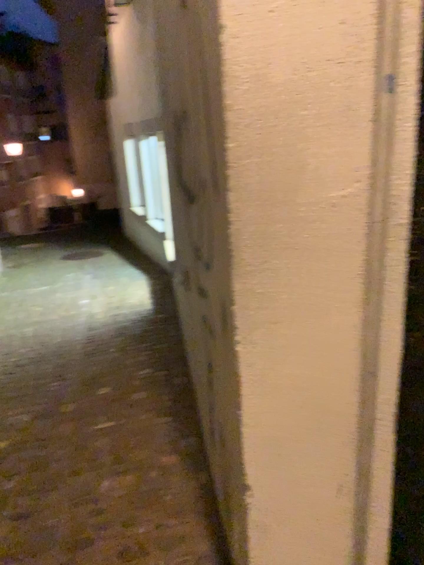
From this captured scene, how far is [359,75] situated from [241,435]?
28.2 inches

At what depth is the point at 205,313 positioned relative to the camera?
1160mm

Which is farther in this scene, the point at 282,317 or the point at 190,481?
the point at 190,481

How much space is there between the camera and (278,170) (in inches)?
32.1

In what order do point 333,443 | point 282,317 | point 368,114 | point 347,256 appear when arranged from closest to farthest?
point 368,114
point 347,256
point 282,317
point 333,443

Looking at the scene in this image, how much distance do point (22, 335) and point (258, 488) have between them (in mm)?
3291

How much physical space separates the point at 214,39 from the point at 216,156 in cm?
19

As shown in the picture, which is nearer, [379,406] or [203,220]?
[379,406]

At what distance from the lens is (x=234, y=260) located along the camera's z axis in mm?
871

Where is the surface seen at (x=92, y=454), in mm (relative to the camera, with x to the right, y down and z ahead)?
(-531, 800, 2115)

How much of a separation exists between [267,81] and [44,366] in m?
2.88

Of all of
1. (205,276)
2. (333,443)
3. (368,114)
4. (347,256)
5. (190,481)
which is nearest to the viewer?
(368,114)

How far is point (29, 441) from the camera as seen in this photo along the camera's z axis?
229 cm

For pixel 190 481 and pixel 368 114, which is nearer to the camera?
pixel 368 114

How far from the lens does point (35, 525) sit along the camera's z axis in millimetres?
1722

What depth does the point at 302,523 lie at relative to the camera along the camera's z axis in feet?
3.40

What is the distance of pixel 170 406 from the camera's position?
2.48 meters

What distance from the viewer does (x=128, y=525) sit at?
5.49 feet

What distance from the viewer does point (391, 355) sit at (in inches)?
34.7

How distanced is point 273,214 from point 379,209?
181 mm

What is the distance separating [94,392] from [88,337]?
3.35 ft

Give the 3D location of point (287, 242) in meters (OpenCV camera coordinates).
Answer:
(0.14, -0.06, 0.85)

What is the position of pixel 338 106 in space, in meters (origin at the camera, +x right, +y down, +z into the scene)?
(0.21, -0.28, 0.77)
